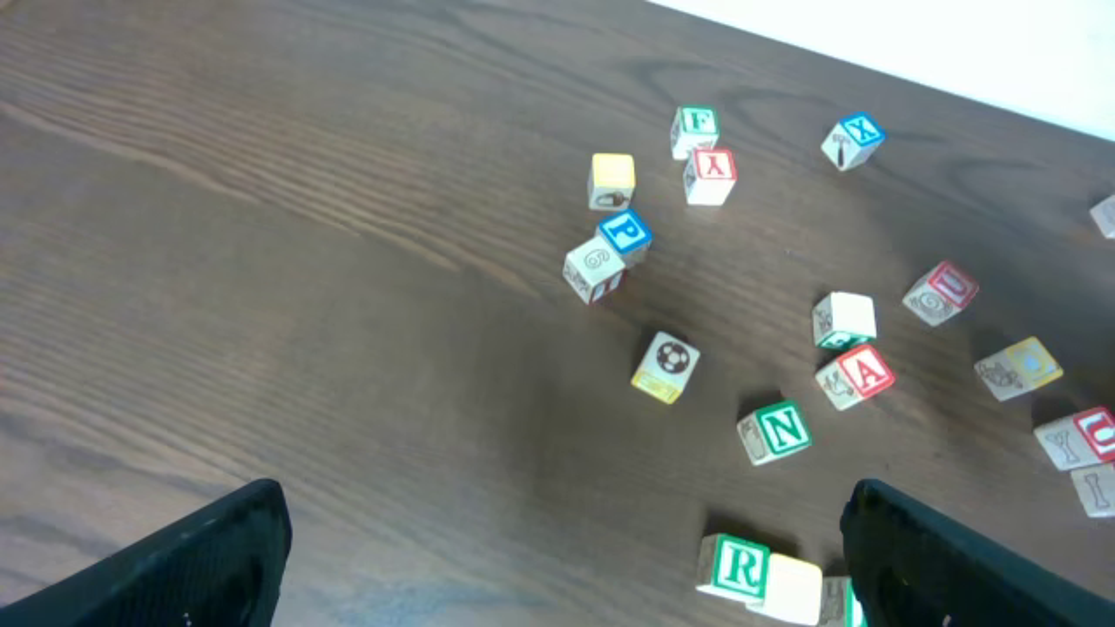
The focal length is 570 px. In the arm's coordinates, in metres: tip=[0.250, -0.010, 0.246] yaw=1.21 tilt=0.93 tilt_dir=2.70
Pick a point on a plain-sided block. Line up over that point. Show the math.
Plain-sided block: pixel (671, 357)
Going straight down, the gripper lands at: (507, 573)
Error right in the picture ≈ 0.095 m
Error up in the picture ≈ 0.124 m
Picture right, in the arm's axes = (cos(yaw), sin(yaw)) = (cos(1.21), sin(1.21)) = (0.353, 0.936)
Picture up, in the arm's axes = (-sin(yaw), cos(yaw)) = (-0.936, 0.353)
Move = error right × picture right + error up × picture up = 0.095 × (0.353, 0.936) + 0.124 × (-0.936, 0.353) = (-0.083, 0.133) m
New position = tip + move = (0.250, -0.010) + (-0.083, 0.133) = (0.167, 0.123) m
Distance to move = √((-0.083)² + 0.133²) = 0.157 m
Lined up to begin with (within 0.02 m)? 0.157 ≥ 0.02, so no
